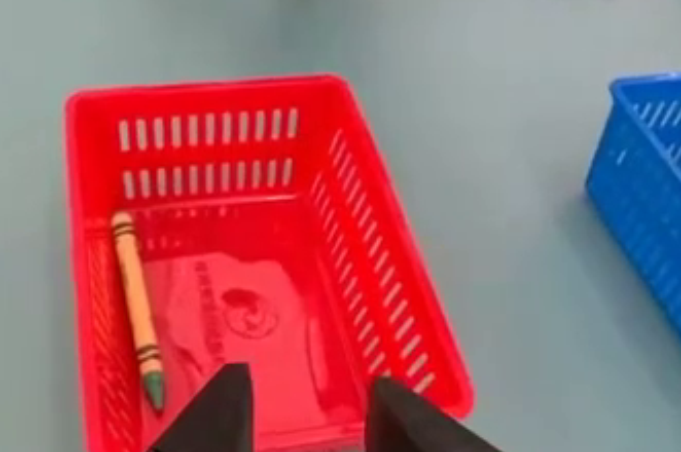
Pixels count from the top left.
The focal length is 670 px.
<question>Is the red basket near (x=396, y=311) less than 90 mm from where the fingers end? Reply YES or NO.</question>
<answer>NO</answer>
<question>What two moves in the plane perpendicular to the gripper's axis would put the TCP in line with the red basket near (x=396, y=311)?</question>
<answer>right: 40 mm / down: 33 mm</answer>
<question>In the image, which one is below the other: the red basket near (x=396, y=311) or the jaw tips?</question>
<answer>the jaw tips</answer>
